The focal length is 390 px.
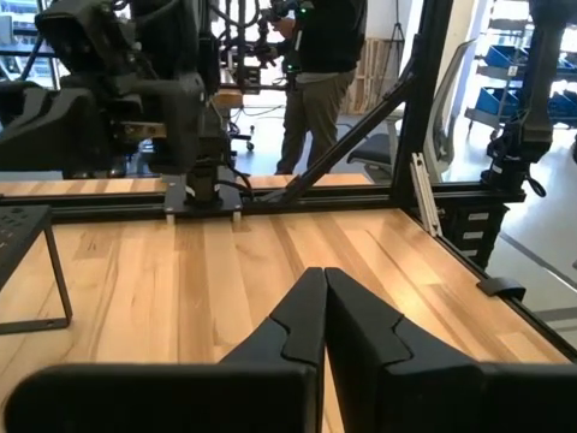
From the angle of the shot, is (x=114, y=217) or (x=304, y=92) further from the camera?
(x=304, y=92)

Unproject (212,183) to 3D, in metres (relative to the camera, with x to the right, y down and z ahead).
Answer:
(-0.130, -0.056, 0.665)

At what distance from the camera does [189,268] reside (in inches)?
21.50

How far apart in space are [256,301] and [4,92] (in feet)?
1.090

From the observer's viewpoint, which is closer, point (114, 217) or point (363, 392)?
point (363, 392)

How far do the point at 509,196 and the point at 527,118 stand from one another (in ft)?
0.545

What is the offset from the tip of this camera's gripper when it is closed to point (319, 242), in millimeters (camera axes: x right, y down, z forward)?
(39, 22, 528)

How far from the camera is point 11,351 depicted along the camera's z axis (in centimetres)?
39.2

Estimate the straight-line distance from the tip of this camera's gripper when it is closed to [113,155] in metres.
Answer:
0.238

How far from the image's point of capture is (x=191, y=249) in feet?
1.948

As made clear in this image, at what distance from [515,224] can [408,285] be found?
2730 mm

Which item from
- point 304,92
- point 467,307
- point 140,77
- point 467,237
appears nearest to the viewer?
point 140,77

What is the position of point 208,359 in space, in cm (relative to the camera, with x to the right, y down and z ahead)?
(-8.3, 14.7, 40.0)

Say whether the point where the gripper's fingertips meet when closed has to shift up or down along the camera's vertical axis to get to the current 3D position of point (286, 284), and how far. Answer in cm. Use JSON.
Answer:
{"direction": "down", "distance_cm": 7.2}

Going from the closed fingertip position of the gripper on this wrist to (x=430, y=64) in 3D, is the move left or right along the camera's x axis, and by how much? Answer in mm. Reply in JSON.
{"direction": "right", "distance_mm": 231}

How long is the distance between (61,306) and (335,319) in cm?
47.4

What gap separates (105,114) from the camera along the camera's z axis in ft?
0.925

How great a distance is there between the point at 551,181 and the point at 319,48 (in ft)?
9.785

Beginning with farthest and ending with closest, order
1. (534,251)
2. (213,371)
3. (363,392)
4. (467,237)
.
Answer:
(534,251)
(467,237)
(363,392)
(213,371)

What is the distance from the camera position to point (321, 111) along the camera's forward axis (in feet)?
7.037

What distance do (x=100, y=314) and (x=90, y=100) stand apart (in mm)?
274

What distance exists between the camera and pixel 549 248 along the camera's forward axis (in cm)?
250.9

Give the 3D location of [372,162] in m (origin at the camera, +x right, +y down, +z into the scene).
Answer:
(0.505, -0.323, 2.360)

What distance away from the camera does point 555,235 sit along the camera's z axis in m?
2.694

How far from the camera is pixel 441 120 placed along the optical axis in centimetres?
241.5

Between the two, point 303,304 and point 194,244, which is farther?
point 194,244

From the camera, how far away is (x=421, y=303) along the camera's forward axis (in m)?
0.505
